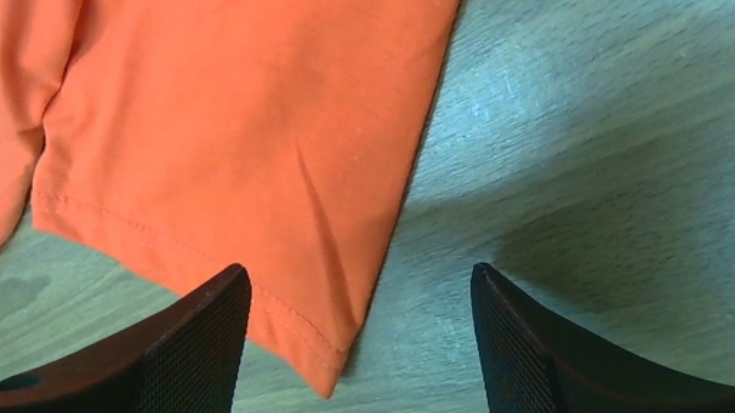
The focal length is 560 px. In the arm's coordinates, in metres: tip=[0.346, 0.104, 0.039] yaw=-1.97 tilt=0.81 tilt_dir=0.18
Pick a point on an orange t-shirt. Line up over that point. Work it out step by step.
Orange t-shirt: pixel (180, 50)
Where the gripper would land: (403, 252)
Gap right in the image ≈ -0.085 m
Gap up in the image ≈ 0.062 m
Image right, in the arm's axes = (cos(yaw), sin(yaw)) = (cos(-1.97), sin(-1.97)) = (-0.389, -0.921)
Image up, in the arm's axes = (-sin(yaw), cos(yaw)) = (0.921, -0.389)
Move = gap right × image right + gap up × image up = -0.085 × (-0.389, -0.921) + 0.062 × (0.921, -0.389) = (0.090, 0.054) m
Target = tip + move = (0.346, 0.104) + (0.090, 0.054) = (0.436, 0.158) m
Distance to move = √(0.090² + 0.054²) = 0.105 m
Already lined up (within 0.02 m)? 0.105 ≥ 0.02, so no
